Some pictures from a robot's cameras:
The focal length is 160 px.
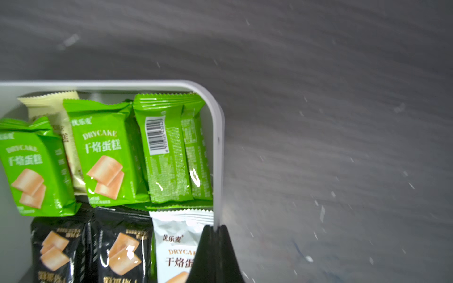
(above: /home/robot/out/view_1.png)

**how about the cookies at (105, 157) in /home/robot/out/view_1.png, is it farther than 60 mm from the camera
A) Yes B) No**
A

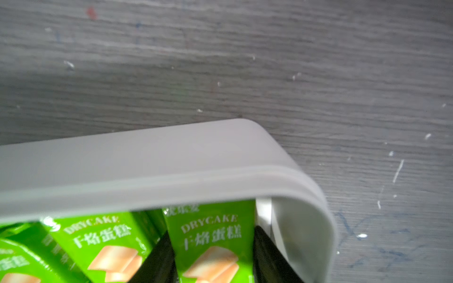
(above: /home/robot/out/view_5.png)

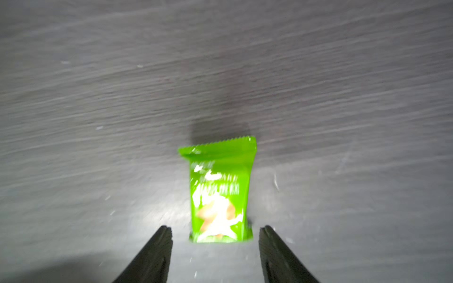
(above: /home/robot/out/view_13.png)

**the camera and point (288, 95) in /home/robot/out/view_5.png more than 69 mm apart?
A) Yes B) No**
A

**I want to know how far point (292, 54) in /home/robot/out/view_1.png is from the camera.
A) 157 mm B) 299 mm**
A

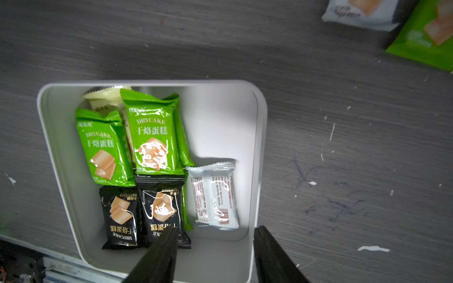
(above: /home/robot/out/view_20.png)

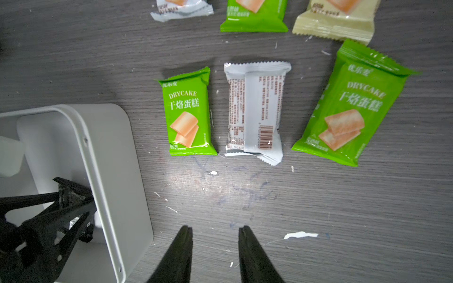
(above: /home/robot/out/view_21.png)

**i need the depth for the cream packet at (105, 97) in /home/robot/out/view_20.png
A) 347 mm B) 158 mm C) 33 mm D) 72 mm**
B

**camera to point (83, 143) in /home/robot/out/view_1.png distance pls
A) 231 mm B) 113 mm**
B

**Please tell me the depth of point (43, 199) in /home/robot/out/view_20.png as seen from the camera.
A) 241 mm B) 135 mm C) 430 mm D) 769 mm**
A

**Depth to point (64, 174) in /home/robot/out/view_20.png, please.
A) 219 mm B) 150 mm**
B

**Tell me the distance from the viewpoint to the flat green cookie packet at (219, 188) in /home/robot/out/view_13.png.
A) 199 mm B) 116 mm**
B

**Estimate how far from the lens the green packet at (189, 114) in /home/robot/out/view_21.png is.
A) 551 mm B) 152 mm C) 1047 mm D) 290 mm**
B

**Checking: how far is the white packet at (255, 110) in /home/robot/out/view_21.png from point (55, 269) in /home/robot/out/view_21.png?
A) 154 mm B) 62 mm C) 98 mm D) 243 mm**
D

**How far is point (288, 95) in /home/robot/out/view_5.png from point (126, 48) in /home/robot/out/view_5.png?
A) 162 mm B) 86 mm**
B

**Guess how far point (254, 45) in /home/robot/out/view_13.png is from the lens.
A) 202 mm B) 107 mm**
B

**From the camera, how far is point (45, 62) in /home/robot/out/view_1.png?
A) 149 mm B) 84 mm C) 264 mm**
A

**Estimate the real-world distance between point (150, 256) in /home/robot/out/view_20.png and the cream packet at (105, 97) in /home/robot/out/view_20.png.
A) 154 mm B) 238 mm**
A

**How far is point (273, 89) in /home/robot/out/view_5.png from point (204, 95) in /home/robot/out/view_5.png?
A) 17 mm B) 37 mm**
B

